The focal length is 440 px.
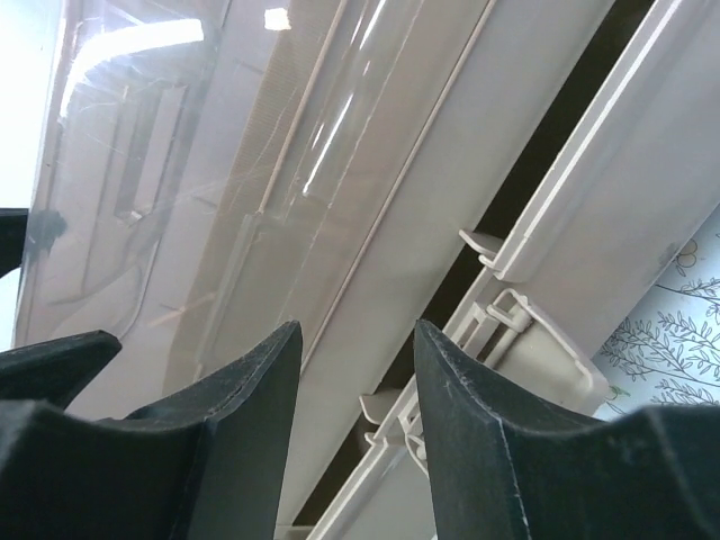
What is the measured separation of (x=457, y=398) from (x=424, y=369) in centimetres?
4.2

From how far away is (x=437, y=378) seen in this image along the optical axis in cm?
10.9

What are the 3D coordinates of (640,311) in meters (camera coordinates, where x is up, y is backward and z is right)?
(-0.021, -0.255, 0.164)

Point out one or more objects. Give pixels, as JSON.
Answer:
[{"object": "latch", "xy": [540, 350]}]

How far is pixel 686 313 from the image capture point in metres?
0.24

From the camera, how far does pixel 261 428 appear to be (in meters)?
0.09

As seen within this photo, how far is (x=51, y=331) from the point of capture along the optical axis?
8.54 inches

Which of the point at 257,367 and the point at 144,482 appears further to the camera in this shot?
the point at 257,367

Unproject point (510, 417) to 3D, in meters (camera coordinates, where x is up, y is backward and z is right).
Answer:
(-0.023, -0.071, 0.024)

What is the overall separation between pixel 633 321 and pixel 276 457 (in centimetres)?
23.6

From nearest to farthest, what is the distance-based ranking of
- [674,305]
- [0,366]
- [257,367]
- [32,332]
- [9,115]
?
1. [257,367]
2. [0,366]
3. [32,332]
4. [674,305]
5. [9,115]

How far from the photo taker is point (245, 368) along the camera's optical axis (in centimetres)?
10.0

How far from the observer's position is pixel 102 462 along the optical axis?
0.04 metres

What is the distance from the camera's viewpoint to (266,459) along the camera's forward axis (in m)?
0.10

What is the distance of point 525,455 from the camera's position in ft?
0.17

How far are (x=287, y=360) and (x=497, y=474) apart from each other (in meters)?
0.07

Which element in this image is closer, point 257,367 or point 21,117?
point 257,367

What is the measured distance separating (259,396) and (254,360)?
0.01 meters
